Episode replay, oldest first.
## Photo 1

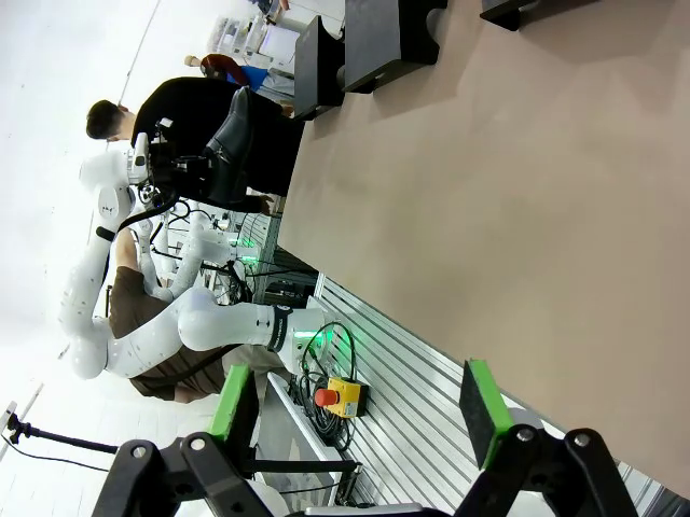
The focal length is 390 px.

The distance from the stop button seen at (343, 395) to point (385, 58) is 643 mm.
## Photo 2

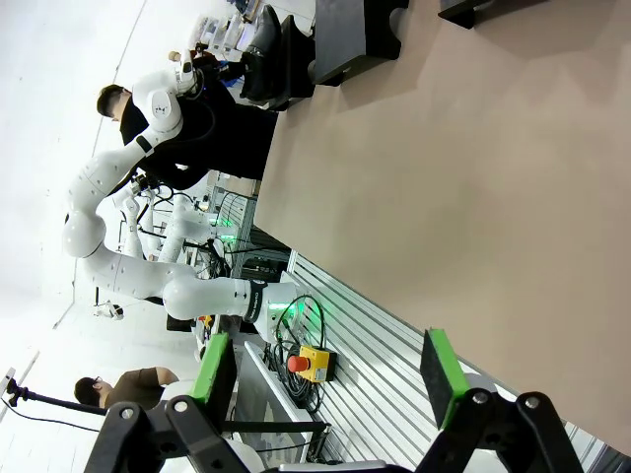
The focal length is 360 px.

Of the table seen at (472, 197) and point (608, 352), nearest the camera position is point (608, 352).
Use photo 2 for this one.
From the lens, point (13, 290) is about 4216 mm away.
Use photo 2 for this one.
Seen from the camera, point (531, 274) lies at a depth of 273 mm.
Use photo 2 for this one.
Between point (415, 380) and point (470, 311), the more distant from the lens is point (415, 380).
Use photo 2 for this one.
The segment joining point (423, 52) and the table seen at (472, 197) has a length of 266 mm.
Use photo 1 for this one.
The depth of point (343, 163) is 807 mm.
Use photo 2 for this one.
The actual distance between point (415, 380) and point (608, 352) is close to 402 mm.
